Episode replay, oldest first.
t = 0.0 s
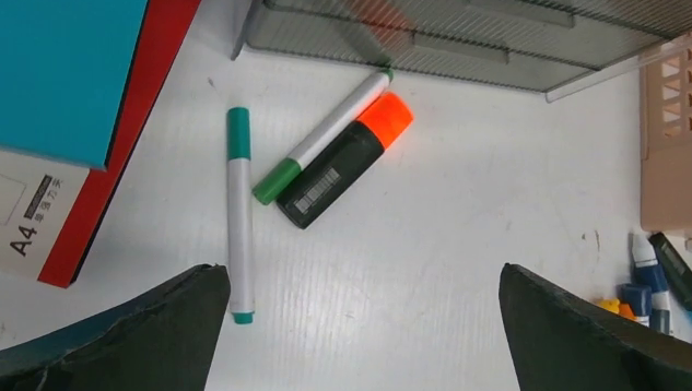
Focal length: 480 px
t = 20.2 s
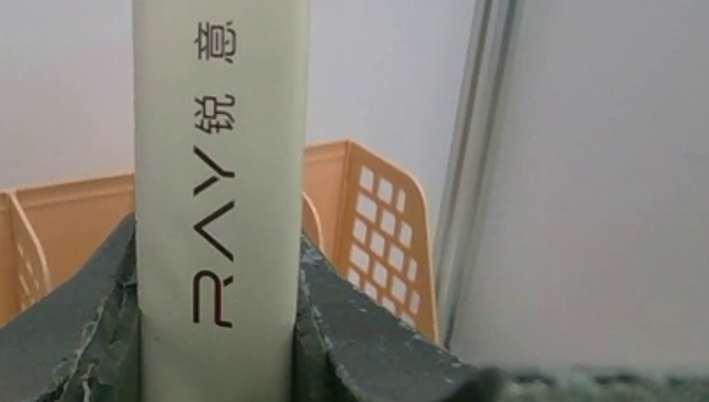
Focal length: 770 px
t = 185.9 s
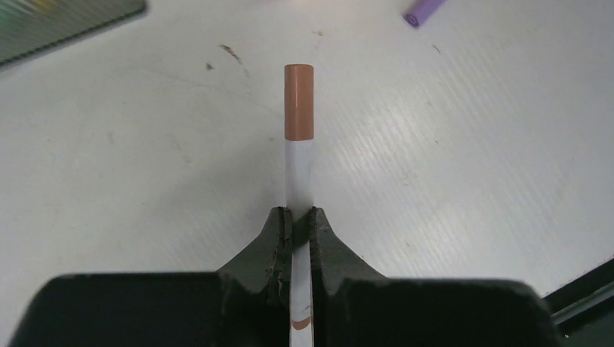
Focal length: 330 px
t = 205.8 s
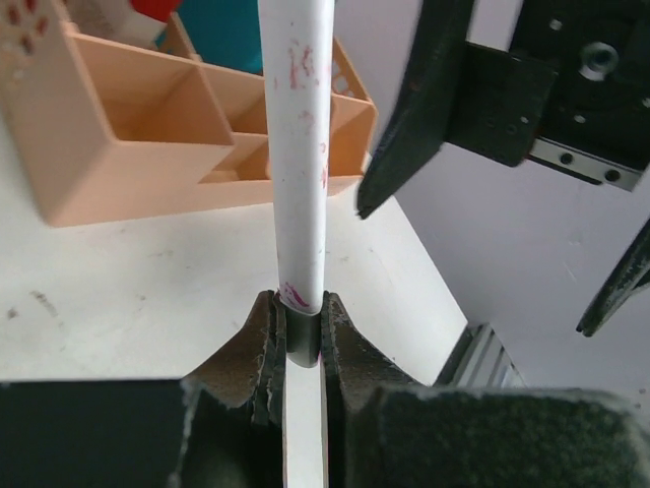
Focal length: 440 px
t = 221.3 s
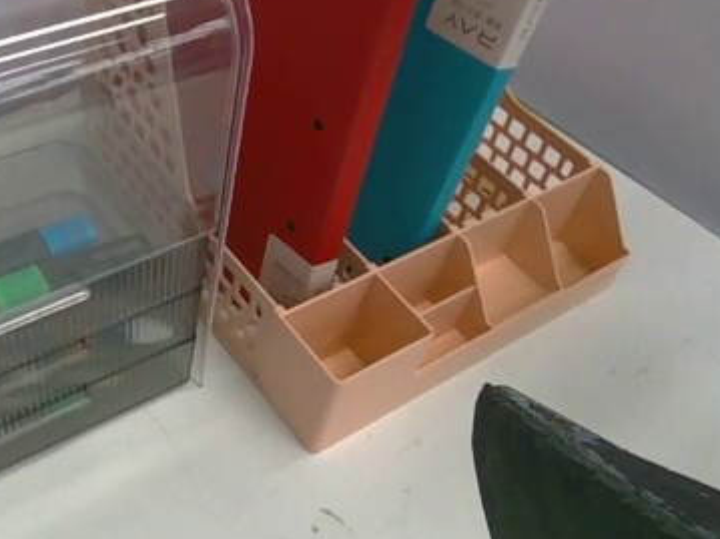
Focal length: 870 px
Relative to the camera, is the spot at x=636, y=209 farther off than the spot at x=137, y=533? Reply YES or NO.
YES.
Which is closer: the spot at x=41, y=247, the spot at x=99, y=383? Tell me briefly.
Going with the spot at x=41, y=247.
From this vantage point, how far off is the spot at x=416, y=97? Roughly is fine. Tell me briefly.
61cm or so.
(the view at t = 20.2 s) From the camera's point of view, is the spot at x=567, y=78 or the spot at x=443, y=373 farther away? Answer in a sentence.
The farther one is the spot at x=567, y=78.
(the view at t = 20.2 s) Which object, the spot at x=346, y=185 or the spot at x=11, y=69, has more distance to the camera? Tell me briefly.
Probably the spot at x=346, y=185.
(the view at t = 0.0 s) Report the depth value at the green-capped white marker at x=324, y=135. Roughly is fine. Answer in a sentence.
Its depth is about 30cm.
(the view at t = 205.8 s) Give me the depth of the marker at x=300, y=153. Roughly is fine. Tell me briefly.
About 9cm.
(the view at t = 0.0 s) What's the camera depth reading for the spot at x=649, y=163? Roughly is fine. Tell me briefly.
Around 40cm.
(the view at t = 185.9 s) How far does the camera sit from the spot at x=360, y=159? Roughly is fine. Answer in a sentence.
I'd say 21cm.
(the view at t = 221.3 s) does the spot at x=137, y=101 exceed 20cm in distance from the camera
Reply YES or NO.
YES.
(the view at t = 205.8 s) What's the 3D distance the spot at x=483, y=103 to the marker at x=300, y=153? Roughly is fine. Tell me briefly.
approx 15cm
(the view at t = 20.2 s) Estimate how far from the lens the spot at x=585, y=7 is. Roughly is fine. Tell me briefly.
Estimated at 58cm.
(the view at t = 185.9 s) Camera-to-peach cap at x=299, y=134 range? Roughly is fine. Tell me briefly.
13cm or so.
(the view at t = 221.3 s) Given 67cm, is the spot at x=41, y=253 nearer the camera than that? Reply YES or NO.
YES.
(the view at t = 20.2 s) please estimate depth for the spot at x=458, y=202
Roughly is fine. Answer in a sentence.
The spot at x=458, y=202 sits about 71cm away.
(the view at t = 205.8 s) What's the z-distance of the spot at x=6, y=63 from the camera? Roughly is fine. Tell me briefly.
24cm from the camera.
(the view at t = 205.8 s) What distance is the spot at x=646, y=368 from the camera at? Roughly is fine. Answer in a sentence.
That's 61cm.
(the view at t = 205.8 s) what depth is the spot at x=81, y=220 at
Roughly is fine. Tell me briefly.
Close to 26cm.
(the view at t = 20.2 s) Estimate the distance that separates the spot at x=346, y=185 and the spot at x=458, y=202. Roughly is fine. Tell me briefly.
Approximately 19cm.
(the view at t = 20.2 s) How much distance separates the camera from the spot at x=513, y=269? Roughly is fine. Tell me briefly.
Maybe 69cm.
